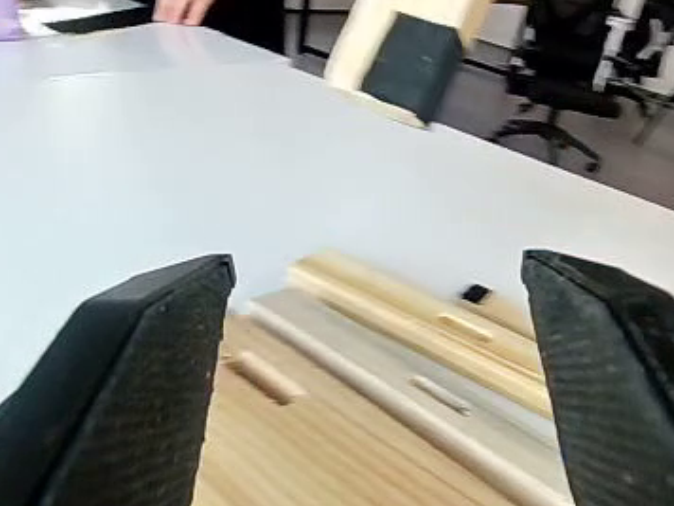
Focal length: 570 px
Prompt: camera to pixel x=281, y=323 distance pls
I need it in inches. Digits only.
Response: 11.6

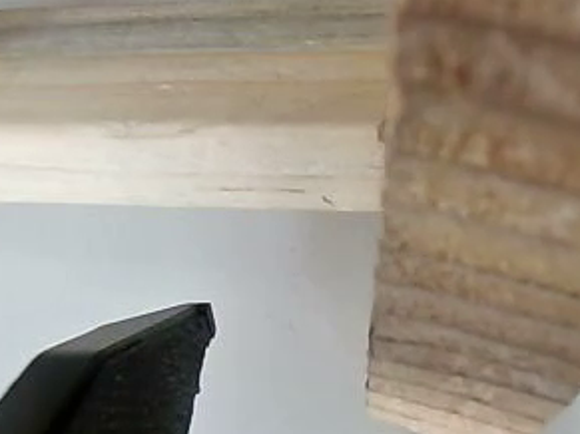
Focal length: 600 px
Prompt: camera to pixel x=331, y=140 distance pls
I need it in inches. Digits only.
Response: 3.8

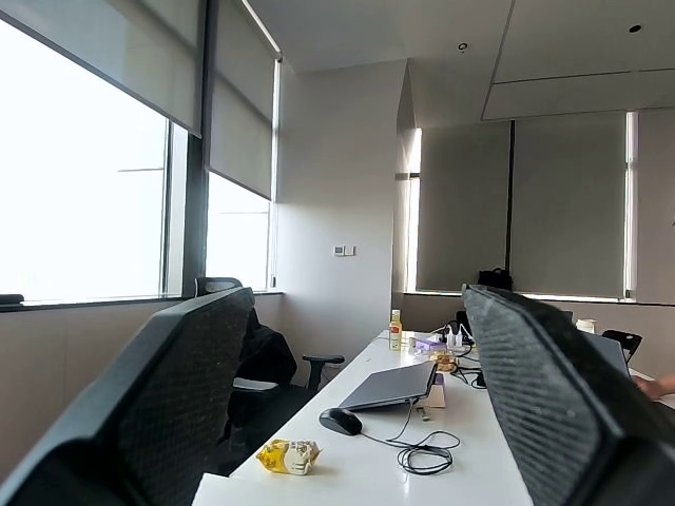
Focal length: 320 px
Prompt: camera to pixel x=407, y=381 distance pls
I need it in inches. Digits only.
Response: 34.8

